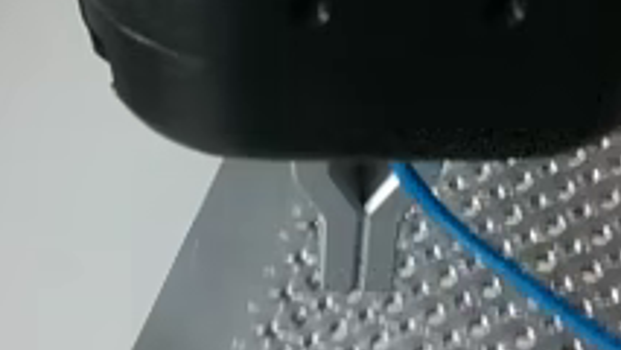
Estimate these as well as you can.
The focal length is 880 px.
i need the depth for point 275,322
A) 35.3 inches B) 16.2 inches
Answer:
B) 16.2 inches
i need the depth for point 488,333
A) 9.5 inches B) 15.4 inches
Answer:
B) 15.4 inches
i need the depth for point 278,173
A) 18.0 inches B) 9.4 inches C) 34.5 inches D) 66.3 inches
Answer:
A) 18.0 inches
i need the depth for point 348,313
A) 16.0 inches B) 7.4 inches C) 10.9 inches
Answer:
A) 16.0 inches
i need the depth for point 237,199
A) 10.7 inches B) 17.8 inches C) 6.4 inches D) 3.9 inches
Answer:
B) 17.8 inches
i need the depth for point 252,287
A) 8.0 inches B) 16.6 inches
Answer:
B) 16.6 inches
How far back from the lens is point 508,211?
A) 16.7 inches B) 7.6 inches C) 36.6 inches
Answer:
A) 16.7 inches
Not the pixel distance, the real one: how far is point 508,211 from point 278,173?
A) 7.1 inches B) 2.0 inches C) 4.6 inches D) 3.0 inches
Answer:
C) 4.6 inches
